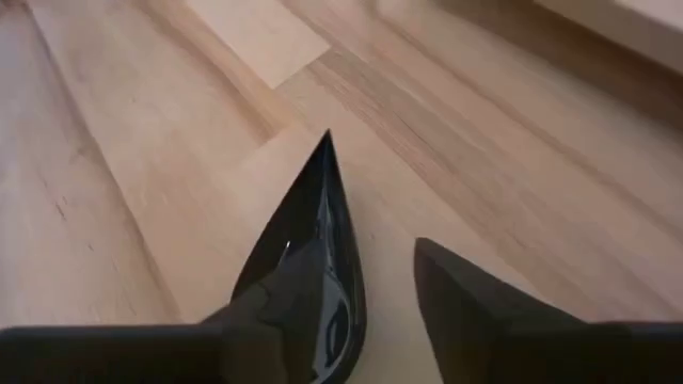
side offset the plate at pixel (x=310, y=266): 18 millimeters to the left
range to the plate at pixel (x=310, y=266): 83 millimeters
